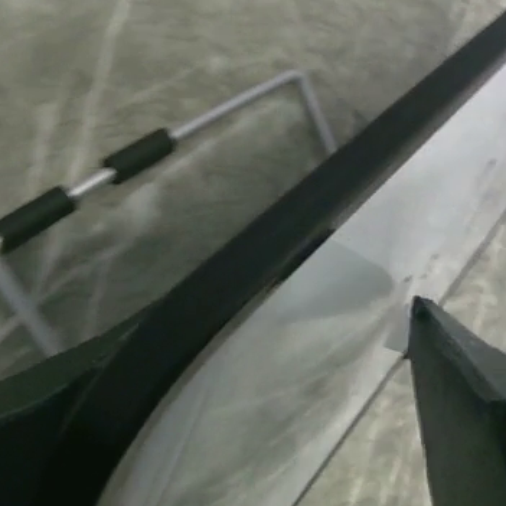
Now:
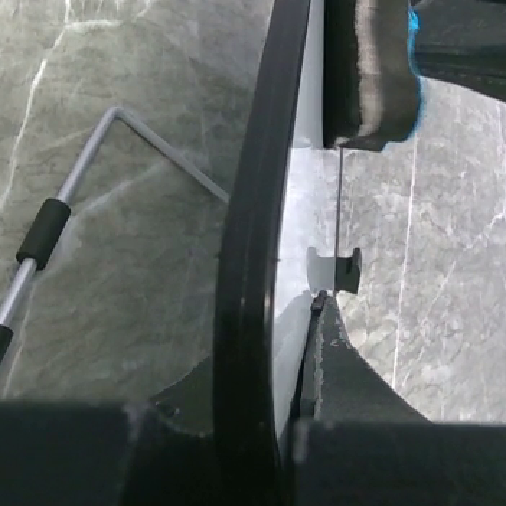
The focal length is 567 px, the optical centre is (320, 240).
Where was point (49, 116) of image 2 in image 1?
[129, 66]
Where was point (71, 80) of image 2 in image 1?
[155, 20]
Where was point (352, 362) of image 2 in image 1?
on the gripper
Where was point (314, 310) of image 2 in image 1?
on the gripper
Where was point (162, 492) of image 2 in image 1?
on the gripper
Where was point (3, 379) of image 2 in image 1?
hidden
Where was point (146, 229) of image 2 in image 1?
[229, 194]
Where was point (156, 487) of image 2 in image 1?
on the gripper
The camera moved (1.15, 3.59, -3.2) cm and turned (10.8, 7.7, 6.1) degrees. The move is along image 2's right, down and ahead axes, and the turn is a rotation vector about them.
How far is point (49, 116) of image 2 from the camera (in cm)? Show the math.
In image 1: (129, 66)
Lens distortion: small
Corrected for the turn = (129, 66) rotated by (-10.8, -7.7, -6.1) degrees = (36, 197)
Shift in y = 197 − 116 = 81 px
Pixels from centre = 197 − 240 = -43 px
Depth = (focal length × move down − pixels from centre × move ahead) ÷ shift = (567 × 3.59 − (-43) × (-3.2)) ÷ 81 = (2035.53 − 137.6) ÷ 81 = 1897.93 ÷ 81 = 23.4 cm
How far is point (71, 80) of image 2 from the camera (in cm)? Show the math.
In image 1: (155, 20)
Lens distortion: small
Corrected for the turn = (155, 20) rotated by (-10.8, -7.7, -6.1) degrees = (62, 150)
Shift in y = 150 − 80 = 70 px
Pixels from centre = 150 − 240 = -90 px
Depth = (focal length × move down − pixels from centre × move ahead) ÷ shift = (567 × 3.59 − (-90) × (-3.2)) ÷ 70 = (2035.53 − 288) ÷ 70 = 1747.53 ÷ 70 = 25.0 cm
